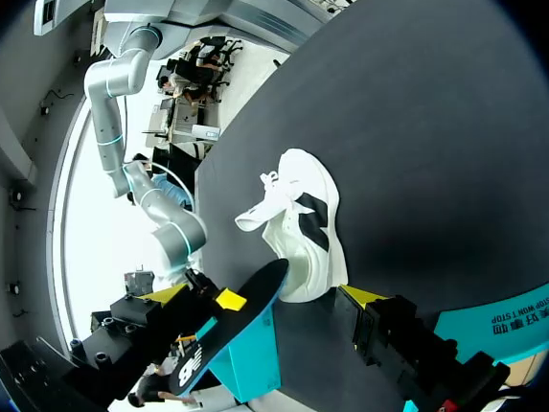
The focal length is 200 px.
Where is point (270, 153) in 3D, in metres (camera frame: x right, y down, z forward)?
(-0.010, -0.141, 0.534)

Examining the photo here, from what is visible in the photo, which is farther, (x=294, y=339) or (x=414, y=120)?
(x=294, y=339)

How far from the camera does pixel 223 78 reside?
3166 millimetres

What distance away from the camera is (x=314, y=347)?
364mm

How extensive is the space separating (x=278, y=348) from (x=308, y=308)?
0.192m

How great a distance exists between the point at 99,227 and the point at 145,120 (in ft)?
6.845

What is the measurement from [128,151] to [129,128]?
494 mm

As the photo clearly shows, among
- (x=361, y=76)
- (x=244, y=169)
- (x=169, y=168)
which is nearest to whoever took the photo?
(x=361, y=76)

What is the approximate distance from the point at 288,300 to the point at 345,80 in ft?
1.383

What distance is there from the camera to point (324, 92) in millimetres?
385

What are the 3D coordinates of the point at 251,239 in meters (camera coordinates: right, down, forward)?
(-0.068, 0.098, 0.592)

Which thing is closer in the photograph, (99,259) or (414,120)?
(414,120)

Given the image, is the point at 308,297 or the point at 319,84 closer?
the point at 308,297

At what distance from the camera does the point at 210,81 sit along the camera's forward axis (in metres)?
2.913

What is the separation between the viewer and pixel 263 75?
2.081 meters

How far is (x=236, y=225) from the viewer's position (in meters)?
0.671

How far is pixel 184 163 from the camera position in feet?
5.885

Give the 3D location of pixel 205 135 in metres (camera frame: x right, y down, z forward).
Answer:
(-1.073, -1.118, 2.926)

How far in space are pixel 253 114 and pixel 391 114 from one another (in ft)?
1.519

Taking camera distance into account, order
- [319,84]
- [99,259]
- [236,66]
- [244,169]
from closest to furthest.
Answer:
[319,84]
[244,169]
[99,259]
[236,66]

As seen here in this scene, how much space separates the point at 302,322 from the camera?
404mm

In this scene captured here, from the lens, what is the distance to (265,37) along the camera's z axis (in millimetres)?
661

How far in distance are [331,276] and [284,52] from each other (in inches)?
39.34
